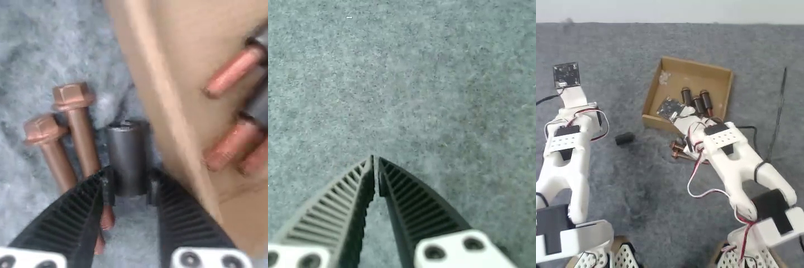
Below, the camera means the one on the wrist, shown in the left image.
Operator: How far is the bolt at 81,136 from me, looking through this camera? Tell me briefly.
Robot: 11.4 cm, roughly.
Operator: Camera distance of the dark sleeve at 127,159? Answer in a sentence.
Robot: Its depth is about 11.8 cm.
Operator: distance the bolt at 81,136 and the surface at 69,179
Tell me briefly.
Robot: 2.3 cm or so.
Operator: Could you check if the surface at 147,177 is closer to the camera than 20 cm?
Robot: Yep
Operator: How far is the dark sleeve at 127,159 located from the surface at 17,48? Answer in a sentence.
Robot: That's roughly 7.0 cm.
